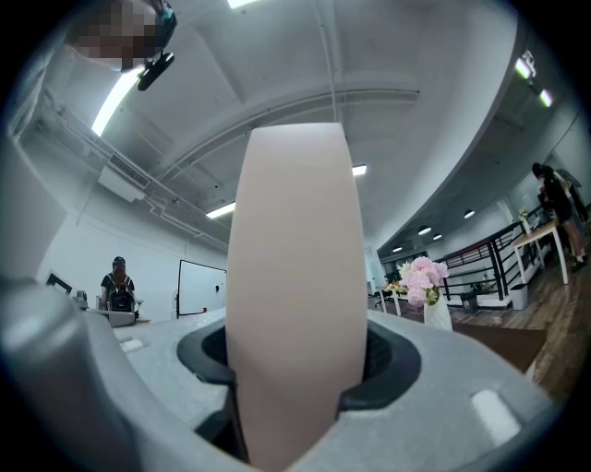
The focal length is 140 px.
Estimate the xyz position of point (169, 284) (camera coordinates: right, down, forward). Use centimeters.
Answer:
(-306.0, 115.7, 260.8)

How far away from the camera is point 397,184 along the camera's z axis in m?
3.062

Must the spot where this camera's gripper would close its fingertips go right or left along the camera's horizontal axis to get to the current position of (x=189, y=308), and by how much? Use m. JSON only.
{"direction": "left", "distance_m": 1.783}

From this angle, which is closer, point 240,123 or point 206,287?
point 240,123

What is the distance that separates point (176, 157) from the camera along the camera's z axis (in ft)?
6.381

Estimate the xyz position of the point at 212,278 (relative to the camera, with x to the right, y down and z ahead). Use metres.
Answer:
(-1.716, 0.874, 2.591)

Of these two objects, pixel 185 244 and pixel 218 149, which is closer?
pixel 218 149

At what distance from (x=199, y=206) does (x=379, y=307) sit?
21.773ft

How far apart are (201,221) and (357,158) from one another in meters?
4.699

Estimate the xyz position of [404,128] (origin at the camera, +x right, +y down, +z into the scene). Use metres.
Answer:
(2.259, -2.245, 2.005)

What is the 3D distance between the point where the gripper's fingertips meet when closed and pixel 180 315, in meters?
2.685

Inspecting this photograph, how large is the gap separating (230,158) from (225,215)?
223.4 centimetres

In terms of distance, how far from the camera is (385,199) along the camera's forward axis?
3898 millimetres

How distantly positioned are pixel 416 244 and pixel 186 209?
28.147 ft

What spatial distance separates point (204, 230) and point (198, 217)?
1.455 feet

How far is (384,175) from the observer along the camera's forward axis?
11.475 ft

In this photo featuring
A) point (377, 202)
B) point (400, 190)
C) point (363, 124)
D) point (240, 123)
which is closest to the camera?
point (240, 123)

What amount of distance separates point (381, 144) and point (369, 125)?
62.8cm

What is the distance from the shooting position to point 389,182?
3.380 meters

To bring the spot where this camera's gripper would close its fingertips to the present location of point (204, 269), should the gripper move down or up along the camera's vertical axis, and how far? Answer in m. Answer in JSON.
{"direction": "down", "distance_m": 0.596}

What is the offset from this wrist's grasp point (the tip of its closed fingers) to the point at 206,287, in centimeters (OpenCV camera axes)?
(-173.2, 93.1, 226.4)

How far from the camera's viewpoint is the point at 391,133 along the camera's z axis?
2.240 m

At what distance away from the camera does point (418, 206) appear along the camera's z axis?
2.492 meters

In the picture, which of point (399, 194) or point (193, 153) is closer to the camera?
point (193, 153)

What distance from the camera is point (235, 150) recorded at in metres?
2.410

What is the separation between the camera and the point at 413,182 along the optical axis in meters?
2.456

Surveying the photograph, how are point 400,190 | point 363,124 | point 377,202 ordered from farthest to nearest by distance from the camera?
point 377,202 > point 400,190 > point 363,124
